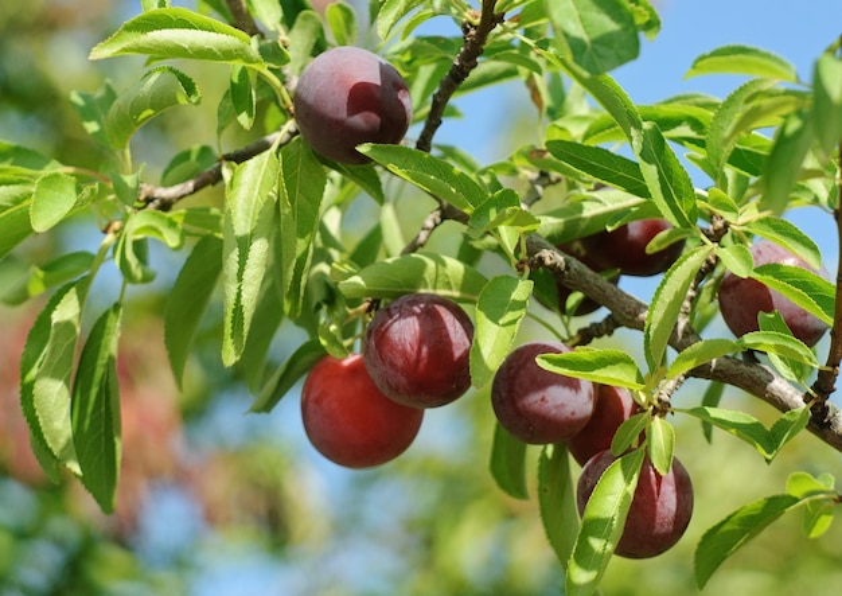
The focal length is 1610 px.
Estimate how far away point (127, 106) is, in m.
0.680
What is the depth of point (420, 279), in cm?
66.7
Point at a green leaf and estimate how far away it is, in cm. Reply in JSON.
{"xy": [246, 248], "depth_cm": 62.0}
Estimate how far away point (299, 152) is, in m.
0.666
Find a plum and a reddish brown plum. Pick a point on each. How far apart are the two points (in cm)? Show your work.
Plum: pixel (350, 102), depth ~ 63.2 cm
Reddish brown plum: pixel (646, 506), depth ~ 62.6 cm
Offset in the image plane ~ 19.5 cm
Depth offset = 63.2 - 62.6 = 0.6 cm
Total distance = sqrt(offset in the image plane**2 + depth offset**2) = sqrt(19.5**2 + 0.6**2) = 19.5 cm
